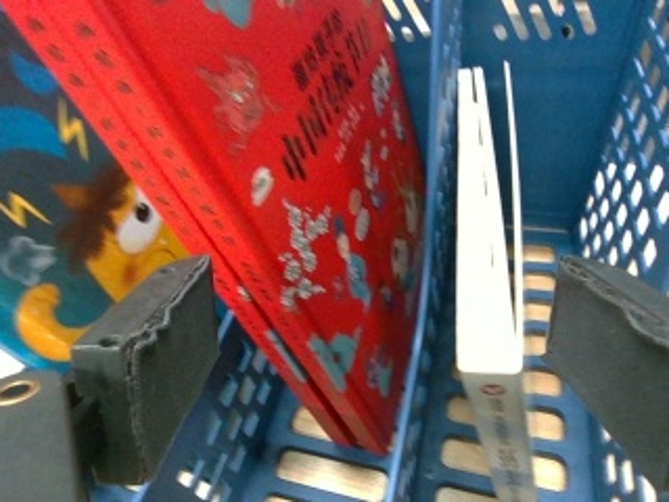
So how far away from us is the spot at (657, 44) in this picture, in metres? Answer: 0.185 metres
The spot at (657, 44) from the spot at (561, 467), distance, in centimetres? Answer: 19.5 centimetres
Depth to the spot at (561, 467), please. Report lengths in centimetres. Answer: 21.7 centimetres
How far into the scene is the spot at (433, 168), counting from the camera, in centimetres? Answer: 16.3 centimetres
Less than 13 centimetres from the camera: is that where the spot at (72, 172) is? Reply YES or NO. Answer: NO
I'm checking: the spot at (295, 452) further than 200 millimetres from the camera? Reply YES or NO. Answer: YES
